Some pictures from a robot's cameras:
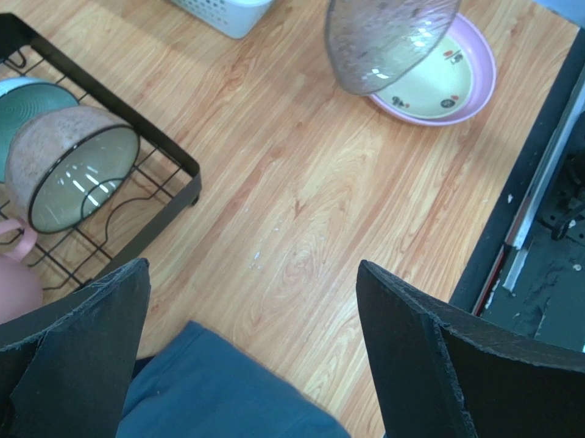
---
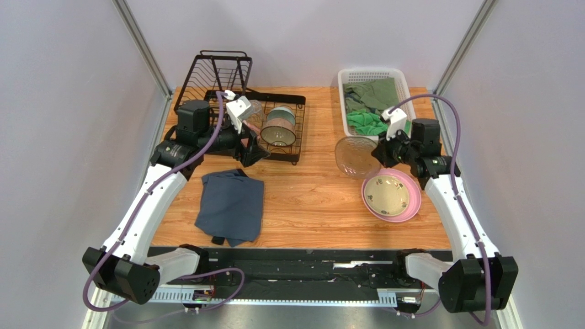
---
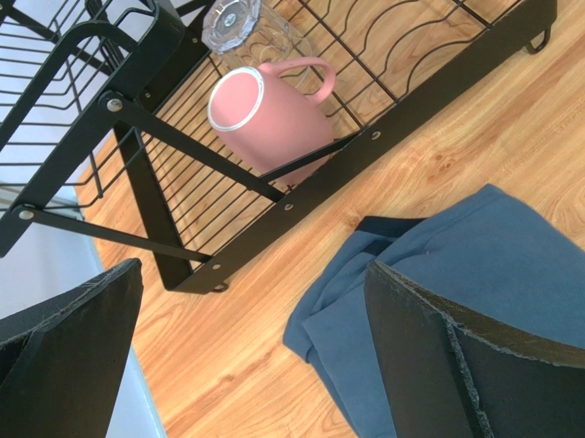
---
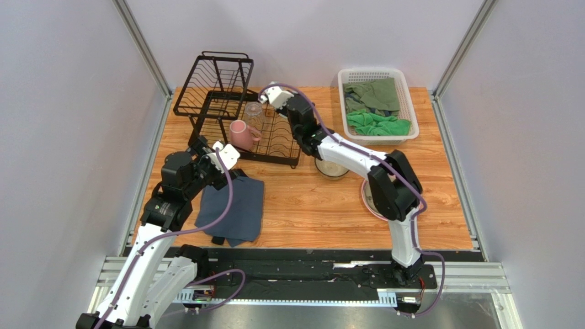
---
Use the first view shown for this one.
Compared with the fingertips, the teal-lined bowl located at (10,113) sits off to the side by 219 mm to the left.
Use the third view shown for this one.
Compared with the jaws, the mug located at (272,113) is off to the right.
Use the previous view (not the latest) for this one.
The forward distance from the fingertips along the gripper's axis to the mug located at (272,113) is 190 mm.
